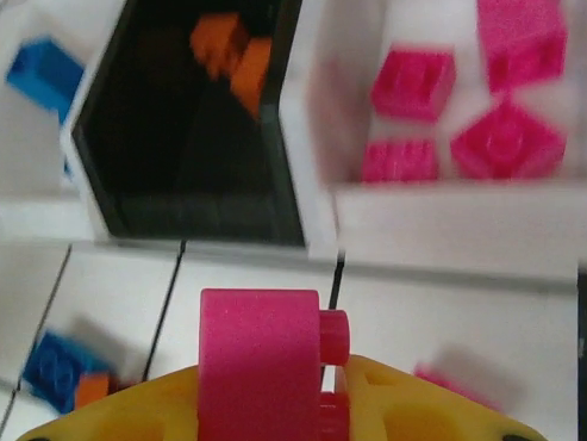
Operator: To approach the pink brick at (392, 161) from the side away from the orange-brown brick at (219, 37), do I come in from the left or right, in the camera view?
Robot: right
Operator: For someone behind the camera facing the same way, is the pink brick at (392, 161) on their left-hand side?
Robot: no
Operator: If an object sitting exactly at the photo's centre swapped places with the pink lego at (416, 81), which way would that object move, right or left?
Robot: right
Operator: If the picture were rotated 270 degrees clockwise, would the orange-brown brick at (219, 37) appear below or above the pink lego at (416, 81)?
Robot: below
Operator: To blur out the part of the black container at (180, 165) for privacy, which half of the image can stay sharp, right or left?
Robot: right
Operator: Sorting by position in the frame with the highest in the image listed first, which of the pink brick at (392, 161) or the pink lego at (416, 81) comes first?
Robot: the pink lego
